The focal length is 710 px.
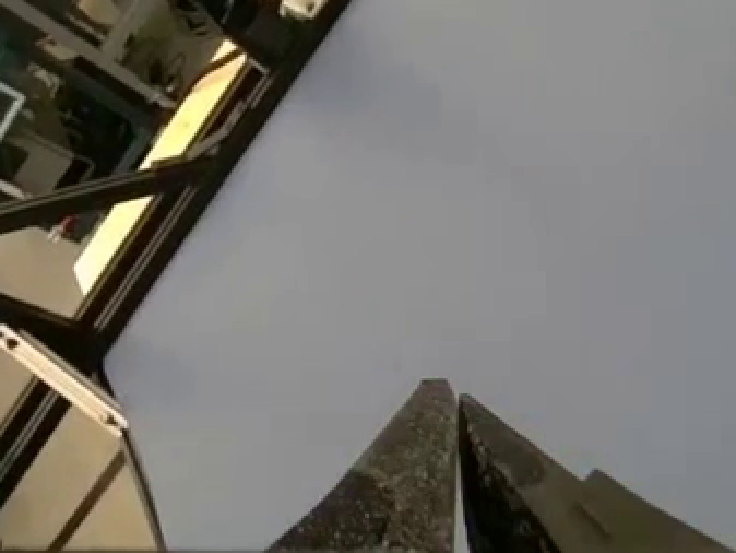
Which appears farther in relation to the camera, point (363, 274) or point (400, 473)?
point (363, 274)

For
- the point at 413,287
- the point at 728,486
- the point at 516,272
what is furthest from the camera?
the point at 413,287

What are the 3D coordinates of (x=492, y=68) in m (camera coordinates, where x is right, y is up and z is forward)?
(0.088, 0.147, 0.503)

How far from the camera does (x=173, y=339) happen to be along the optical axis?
657 millimetres

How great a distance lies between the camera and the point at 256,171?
26.40 inches

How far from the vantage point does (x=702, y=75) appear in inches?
15.30

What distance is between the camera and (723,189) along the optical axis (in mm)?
356

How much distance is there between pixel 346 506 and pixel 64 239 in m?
3.075

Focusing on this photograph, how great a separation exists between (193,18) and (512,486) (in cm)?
60.4

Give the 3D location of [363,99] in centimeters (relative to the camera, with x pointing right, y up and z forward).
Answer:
(-0.3, 14.8, 59.6)

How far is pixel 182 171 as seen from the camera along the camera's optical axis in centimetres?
68.0

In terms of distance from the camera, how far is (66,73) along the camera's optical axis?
273.2cm

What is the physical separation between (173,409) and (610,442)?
394 millimetres

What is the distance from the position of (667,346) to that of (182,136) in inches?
22.89

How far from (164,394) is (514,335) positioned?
356 millimetres

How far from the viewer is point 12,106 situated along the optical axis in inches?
95.60

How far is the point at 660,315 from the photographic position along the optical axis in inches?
13.91

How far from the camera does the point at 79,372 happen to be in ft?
2.235

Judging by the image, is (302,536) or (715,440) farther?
(715,440)

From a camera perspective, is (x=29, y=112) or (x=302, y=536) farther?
(x=29, y=112)

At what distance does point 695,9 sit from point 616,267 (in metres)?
0.162

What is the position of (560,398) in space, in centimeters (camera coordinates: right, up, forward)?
(10.2, -6.5, 37.3)

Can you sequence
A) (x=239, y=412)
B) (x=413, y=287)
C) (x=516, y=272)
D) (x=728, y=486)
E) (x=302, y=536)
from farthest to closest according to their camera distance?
(x=239, y=412) > (x=413, y=287) > (x=516, y=272) > (x=728, y=486) > (x=302, y=536)
